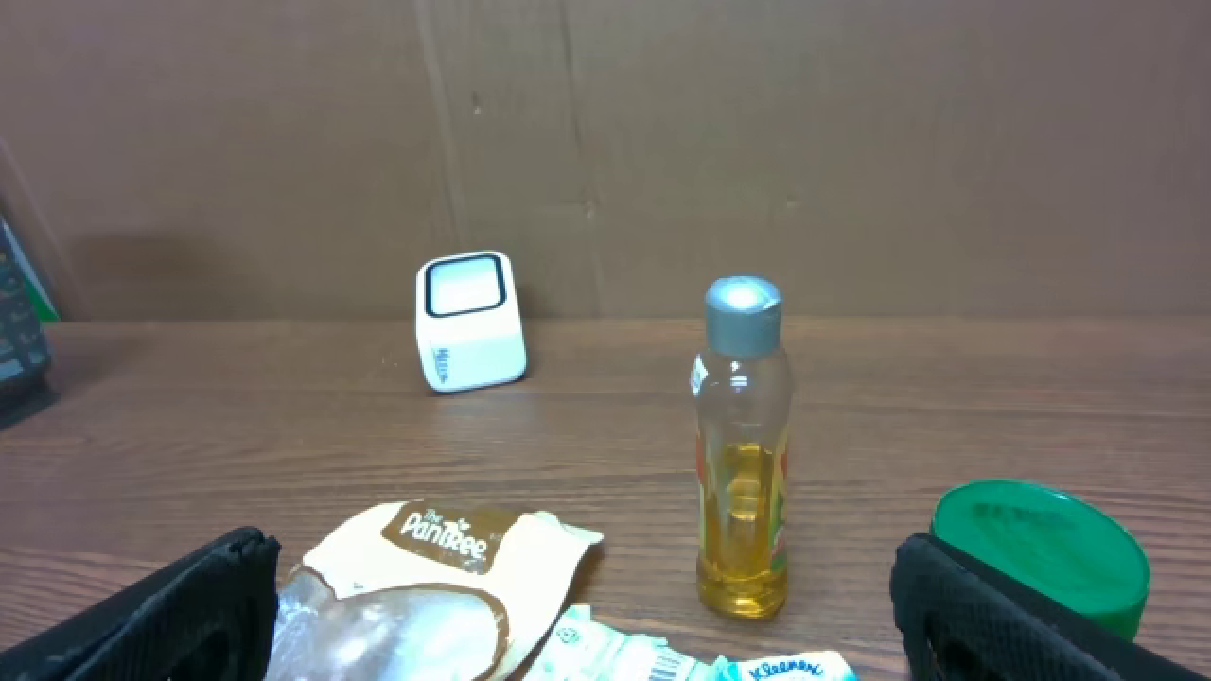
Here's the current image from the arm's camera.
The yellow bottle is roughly 4cm across.
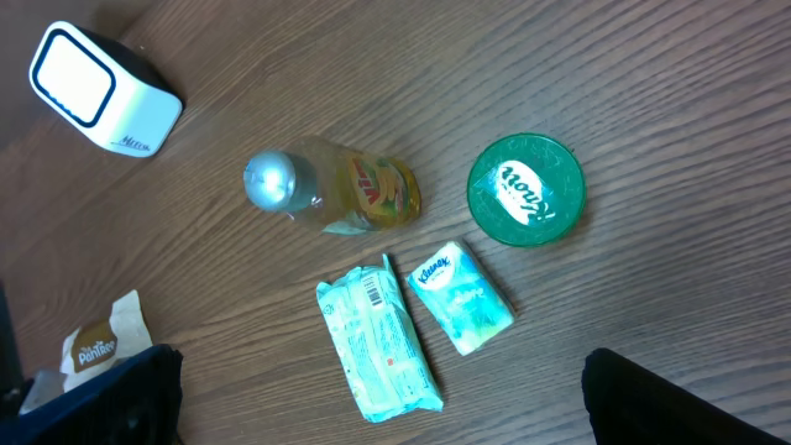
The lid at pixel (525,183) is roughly 6cm across.
